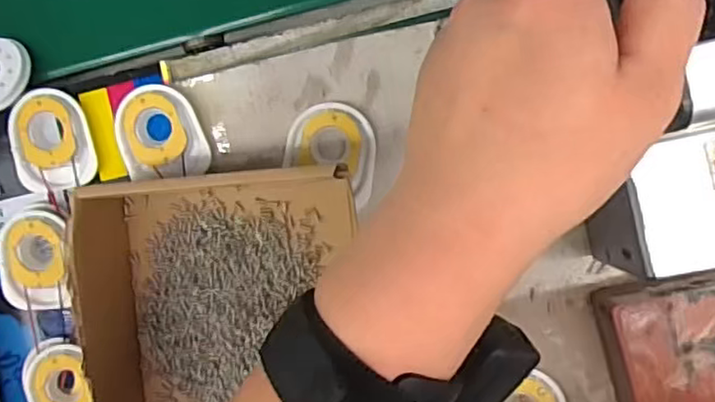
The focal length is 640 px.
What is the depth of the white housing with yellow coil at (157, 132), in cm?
35.2
